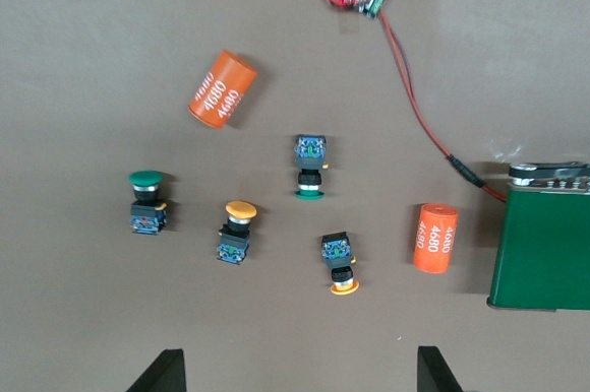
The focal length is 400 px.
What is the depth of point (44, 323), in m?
0.59
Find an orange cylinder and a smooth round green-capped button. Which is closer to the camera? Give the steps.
Orange cylinder: at (229, 78), depth ≈ 43.4 cm
Smooth round green-capped button: at (140, 178), depth ≈ 48.9 cm
Comparison: 43.4 < 48.9
Answer: orange cylinder
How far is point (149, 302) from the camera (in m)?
0.57
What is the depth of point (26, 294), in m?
0.57
